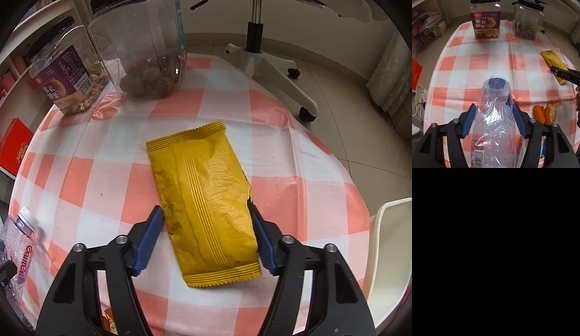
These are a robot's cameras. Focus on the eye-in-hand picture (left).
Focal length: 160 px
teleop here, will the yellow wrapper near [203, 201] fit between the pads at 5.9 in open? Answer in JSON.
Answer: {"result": true}
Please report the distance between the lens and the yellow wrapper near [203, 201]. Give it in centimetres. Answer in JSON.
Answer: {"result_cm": 10.1}
